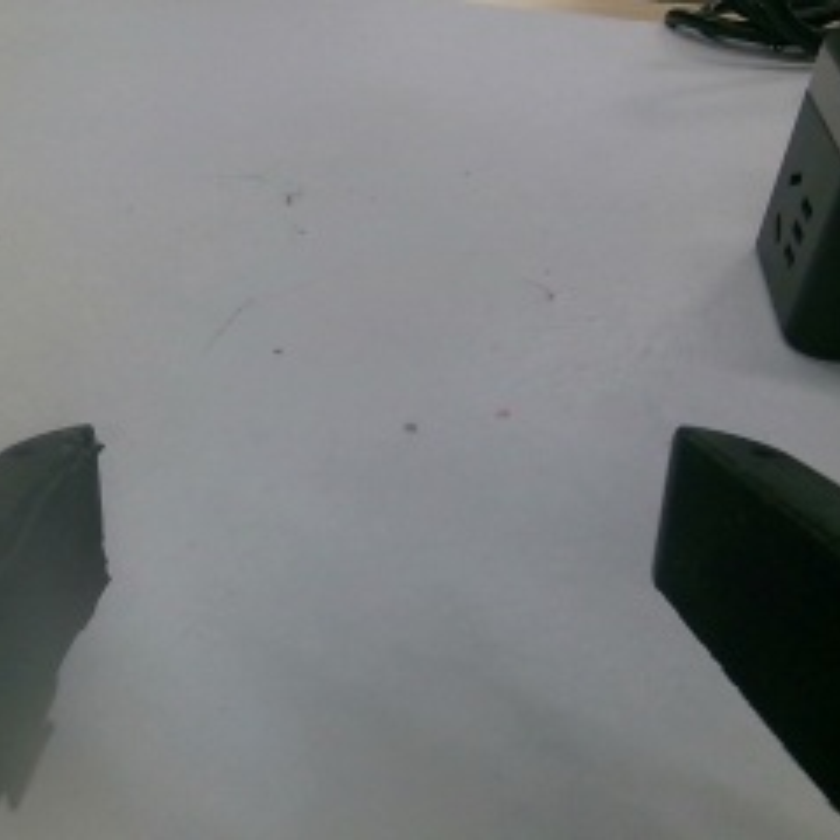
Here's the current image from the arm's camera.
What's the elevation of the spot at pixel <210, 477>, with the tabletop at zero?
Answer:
Its height is 0.0cm.
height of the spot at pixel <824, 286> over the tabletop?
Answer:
It's 1.8cm up.
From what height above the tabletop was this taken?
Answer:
The camera is at 12.4cm.
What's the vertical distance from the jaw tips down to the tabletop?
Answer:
The tips are 4.2cm up.
